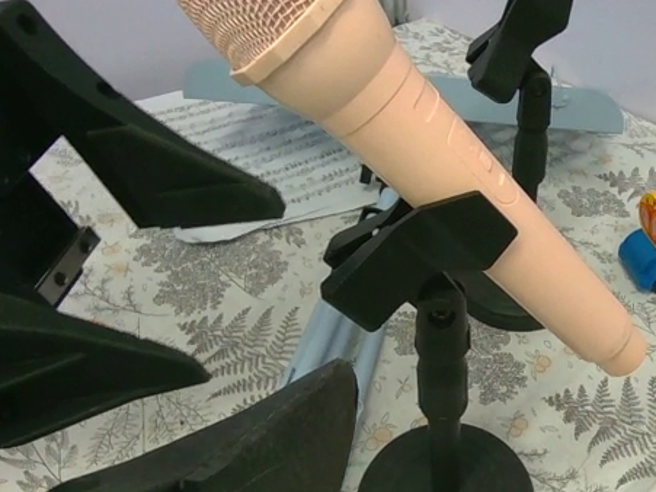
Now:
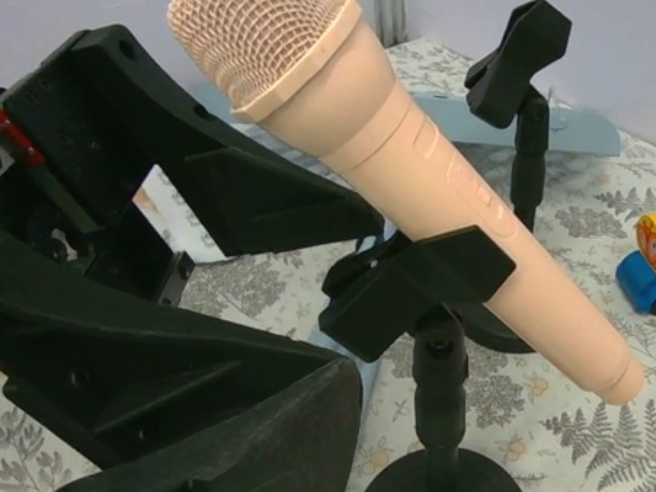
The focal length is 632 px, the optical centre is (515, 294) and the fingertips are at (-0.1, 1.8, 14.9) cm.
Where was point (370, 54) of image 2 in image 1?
[369, 14]
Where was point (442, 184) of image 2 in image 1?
[444, 148]
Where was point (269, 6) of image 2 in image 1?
out of view
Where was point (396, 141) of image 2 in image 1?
[396, 105]
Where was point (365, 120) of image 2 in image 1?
[366, 81]
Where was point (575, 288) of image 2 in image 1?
[577, 259]
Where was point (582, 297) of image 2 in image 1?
[585, 268]
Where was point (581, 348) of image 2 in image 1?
[582, 319]
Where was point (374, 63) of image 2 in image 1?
[373, 23]
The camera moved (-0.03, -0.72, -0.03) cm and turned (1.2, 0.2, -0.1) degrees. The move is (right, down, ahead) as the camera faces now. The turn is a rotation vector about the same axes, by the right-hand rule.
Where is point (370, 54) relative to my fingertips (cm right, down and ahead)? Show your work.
In image 1: (369, 14)
Lens distortion: small
Corrected for the turn = (369, 14) rotated by (-1.2, -0.2, 0.1) degrees = (368, 29)
Disparity in y = 29 - 54 = -25 px
Pixels from centre = 29 - 294 = -265 px
Depth = (focal length * move down - pixels from centre * move ahead) / disparity = (632 * (-0.72) - (-265) * (-0.03)) / (-25) = (-455.04 - 7.95) / (-25) = -462.99 / (-25) = 18.5 cm
Right of the camera = (x - centre x) * depth / focal length = (370 - 515) * 18.5 / 632 = -4.2 cm
Down from the camera = (y - centre y) * depth / focal length = (54 - 294) * 18.5 / 632 = -7.0 cm
From the fingertips = (right, down, depth) - fingertips = (-4.2, -7.0, 18.5) - (-0.1, 1.8, 14.9) = (-4.1, -8.8, 3.6) cm
Between the fingers? no
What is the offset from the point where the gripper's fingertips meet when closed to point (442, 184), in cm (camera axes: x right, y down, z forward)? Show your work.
In image 1: (444, 148)
Lens distortion: small
Corrected for the turn = (444, 148) rotated by (-1.2, -0.2, 0.1) degrees = (442, 162)
Disparity in y = 162 - 184 = -22 px
Pixels from centre = 162 - 294 = -132 px
Depth = (focal length * move down - pixels from centre * move ahead) / disparity = (632 * (-0.72) - (-132) * (-0.03)) / (-22) = (-455.04 - 3.96) / (-22) = -459 / (-22) = 20.9 cm
Right of the camera = (x - centre x) * depth / focal length = (442 - 515) * 20.9 / 632 = -2.4 cm
Down from the camera = (y - centre y) * depth / focal length = (184 - 294) * 20.9 / 632 = -3.6 cm
From the fingertips = (right, down, depth) - fingertips = (-2.4, -3.6, 20.9) - (-0.1, 1.8, 14.9) = (-2.3, -5.4, 6.0) cm
Between the fingers? no
